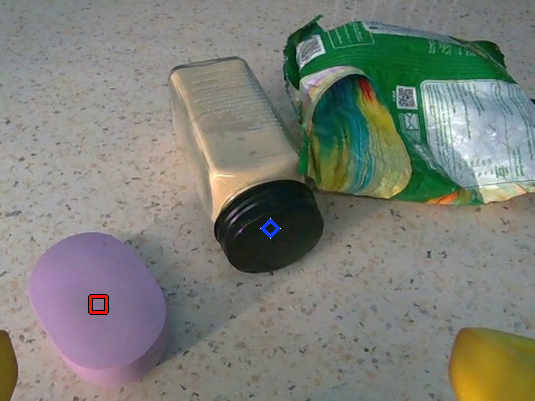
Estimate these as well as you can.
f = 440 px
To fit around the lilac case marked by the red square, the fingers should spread 0.039 m.
